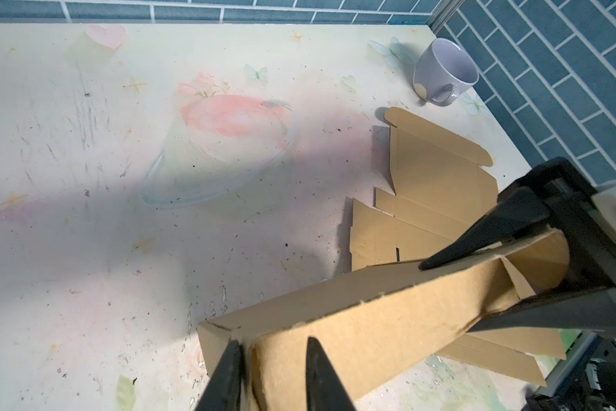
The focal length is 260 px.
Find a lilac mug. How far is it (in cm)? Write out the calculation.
Location: (445, 74)
Opposite edges: (424, 99), (464, 50)
Apparent span = sqrt((464 - 424)**2 + (99 - 50)**2) = 63 px
Real span ~ 13.3 cm
Depth = focal length * real span / apparent span = 260 * 13.3 / 63 = 54.9 cm
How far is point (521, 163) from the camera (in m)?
0.613
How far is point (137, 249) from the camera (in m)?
0.301
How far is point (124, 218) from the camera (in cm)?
30.9
